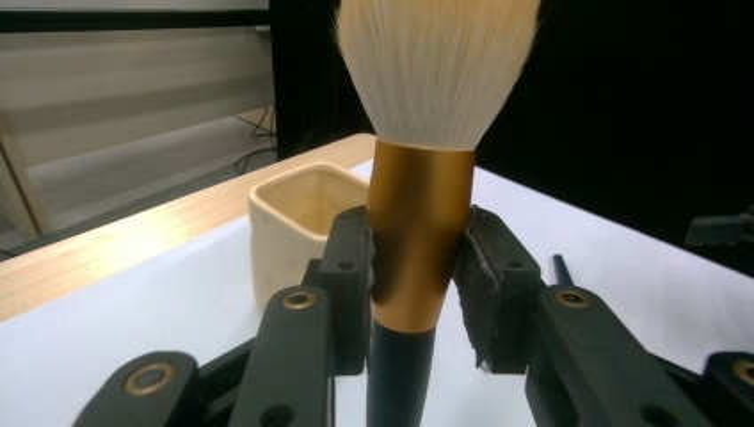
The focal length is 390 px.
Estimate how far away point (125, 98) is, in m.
1.284
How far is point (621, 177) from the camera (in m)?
0.786
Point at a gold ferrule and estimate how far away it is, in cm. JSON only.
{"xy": [420, 185], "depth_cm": 8.3}
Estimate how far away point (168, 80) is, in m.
1.374
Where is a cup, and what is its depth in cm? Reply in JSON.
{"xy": [297, 201], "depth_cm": 30.2}
